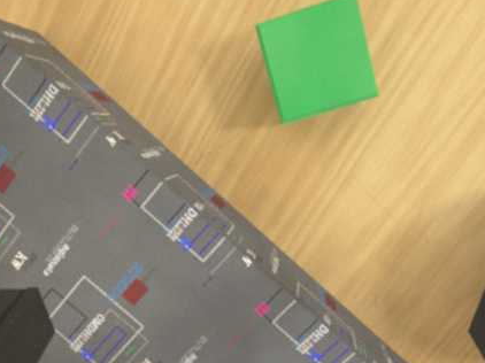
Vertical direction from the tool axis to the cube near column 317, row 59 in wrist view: Up
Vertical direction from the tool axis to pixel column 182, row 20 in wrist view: Up
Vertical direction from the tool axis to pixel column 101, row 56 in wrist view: Up
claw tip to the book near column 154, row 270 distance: 6 centimetres
